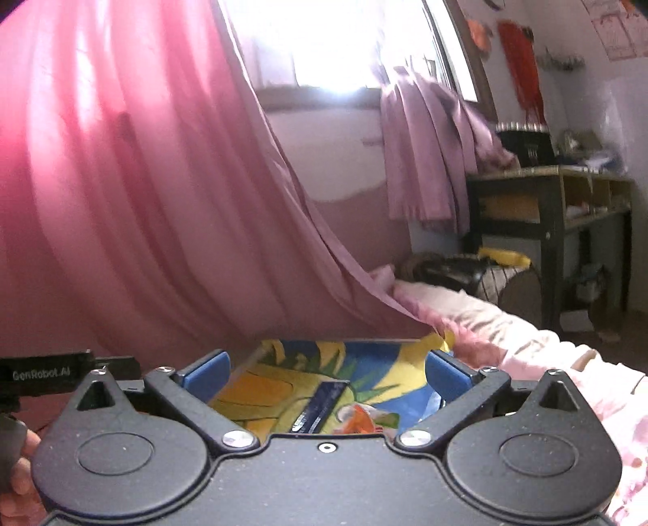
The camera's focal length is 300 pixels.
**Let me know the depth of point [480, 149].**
~0.687m

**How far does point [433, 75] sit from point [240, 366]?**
~1.120m

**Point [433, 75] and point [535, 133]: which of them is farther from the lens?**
Point [433, 75]

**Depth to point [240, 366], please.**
~0.517m

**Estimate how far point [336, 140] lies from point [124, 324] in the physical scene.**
~0.665m

